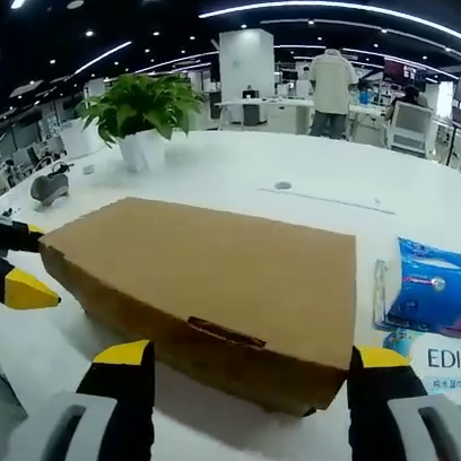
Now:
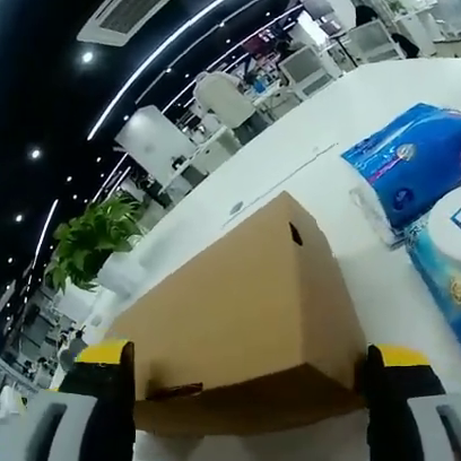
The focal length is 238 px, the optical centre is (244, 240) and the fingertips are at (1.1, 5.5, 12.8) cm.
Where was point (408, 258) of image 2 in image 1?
[382, 344]
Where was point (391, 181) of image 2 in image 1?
[416, 292]
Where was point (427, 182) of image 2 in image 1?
[430, 311]
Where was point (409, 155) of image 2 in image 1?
[438, 287]
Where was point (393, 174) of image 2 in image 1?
[420, 289]
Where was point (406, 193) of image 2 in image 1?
[414, 305]
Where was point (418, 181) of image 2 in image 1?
[426, 305]
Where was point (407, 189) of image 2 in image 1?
[417, 304]
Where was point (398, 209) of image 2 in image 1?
[401, 309]
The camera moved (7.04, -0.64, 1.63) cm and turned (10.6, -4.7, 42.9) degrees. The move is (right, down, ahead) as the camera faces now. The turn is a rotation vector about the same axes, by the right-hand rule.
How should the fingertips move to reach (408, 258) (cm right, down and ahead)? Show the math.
In image 1: (382, 344)
Lens distortion: too large to triangulate
Depth ≈ 16.5 cm
Right of the camera ≈ 13.7 cm
Down from the camera ≈ 1.5 cm
From the fingertips = (right, down, depth) - fingertips = (13.7, 1.5, 16.5) - (1.1, 5.5, 12.8) = (12.6, -4.0, 3.7) cm
Between the fingers? no
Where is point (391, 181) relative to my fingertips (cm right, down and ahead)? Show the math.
In image 1: (416, 292)
Lens distortion: too large to triangulate
Depth ≈ 16.2 cm
Right of the camera ≈ 11.8 cm
Down from the camera ≈ -4.7 cm
From the fingertips = (right, down, depth) - fingertips = (11.8, -4.7, 16.2) - (1.1, 5.5, 12.8) = (10.7, -10.2, 3.4) cm
Between the fingers? no
